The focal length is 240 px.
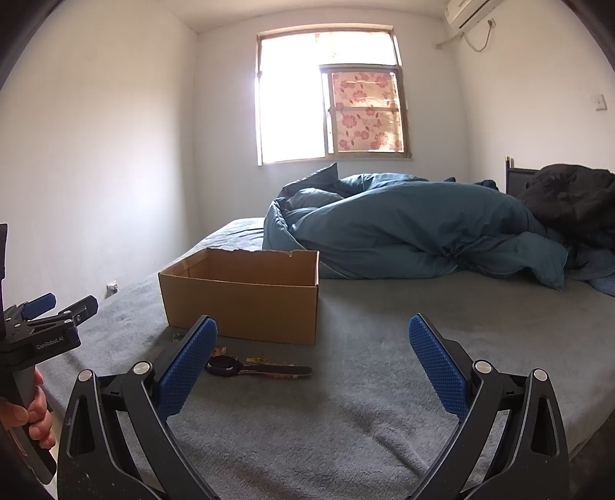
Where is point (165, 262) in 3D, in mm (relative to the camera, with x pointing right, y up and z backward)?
(-1178, -87, -1608)

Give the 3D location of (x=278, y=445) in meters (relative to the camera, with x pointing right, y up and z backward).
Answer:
(-0.037, -0.204, -0.184)

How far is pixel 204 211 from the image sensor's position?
83.45 inches

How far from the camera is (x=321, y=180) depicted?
1.08 metres

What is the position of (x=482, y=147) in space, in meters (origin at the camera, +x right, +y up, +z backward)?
(1.519, 0.941, -1.554)

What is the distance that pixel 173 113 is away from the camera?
151.8cm

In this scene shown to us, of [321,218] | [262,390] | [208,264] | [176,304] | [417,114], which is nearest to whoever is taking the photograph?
[262,390]

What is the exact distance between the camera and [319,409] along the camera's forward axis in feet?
0.78

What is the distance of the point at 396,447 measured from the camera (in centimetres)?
16.8

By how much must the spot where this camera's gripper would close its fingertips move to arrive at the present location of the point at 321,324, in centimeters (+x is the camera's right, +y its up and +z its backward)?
(1.3, -10.4, -31.1)

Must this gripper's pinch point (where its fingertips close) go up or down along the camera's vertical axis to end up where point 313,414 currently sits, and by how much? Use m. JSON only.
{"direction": "down", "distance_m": 0.155}

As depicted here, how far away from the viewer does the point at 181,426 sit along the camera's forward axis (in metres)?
0.18

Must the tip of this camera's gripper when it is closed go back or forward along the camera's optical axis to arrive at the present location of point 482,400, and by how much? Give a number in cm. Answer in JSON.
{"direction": "back", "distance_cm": 8.3}

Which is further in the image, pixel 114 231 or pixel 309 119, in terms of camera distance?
pixel 309 119

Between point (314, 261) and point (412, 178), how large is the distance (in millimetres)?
467

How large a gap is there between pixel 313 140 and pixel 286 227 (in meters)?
1.53

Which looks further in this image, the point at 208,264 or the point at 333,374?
the point at 208,264

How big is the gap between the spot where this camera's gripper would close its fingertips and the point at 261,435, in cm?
18.7

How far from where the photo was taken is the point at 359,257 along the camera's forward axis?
2.147 ft

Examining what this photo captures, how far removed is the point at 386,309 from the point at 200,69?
265.0 cm

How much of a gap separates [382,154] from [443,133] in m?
0.67

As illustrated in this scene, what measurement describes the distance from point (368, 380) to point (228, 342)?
24.1cm

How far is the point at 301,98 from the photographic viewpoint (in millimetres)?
1831

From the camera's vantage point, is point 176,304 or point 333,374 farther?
point 176,304

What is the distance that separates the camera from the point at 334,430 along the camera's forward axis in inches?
8.07

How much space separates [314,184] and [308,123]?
120.5 cm

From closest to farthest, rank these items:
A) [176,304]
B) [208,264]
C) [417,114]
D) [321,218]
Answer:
[176,304], [208,264], [321,218], [417,114]
